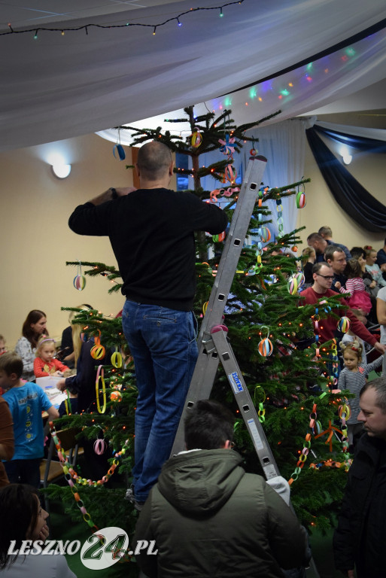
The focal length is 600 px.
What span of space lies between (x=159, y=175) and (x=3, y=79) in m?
0.91

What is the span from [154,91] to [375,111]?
934 centimetres

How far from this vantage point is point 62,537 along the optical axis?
415 cm

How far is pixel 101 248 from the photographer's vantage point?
27.1 feet

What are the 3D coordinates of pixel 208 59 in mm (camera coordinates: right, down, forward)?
(73, -1118, 2904)

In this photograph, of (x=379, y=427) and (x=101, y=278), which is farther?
(x=101, y=278)

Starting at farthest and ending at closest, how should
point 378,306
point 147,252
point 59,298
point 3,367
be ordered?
point 59,298 > point 378,306 > point 3,367 > point 147,252

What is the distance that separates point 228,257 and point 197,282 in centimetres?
60

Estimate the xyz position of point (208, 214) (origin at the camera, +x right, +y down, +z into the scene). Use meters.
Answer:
(0.07, -0.31, 2.50)

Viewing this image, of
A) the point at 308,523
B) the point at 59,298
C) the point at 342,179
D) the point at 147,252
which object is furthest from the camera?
the point at 342,179

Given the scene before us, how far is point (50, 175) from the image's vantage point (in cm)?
754

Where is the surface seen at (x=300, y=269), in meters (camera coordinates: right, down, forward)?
(0.80, -0.15, 4.43)

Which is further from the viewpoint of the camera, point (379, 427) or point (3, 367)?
point (3, 367)

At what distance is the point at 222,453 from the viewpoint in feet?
6.31

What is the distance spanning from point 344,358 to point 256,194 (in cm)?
280

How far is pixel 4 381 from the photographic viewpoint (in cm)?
392

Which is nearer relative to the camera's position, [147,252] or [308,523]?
[147,252]

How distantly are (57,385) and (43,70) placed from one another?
264cm

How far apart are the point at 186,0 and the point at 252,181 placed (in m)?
0.86

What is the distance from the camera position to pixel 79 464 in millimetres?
5359

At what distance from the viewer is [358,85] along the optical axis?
12.2 feet

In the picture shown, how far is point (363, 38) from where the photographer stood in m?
3.34

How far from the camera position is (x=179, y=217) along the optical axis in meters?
2.46
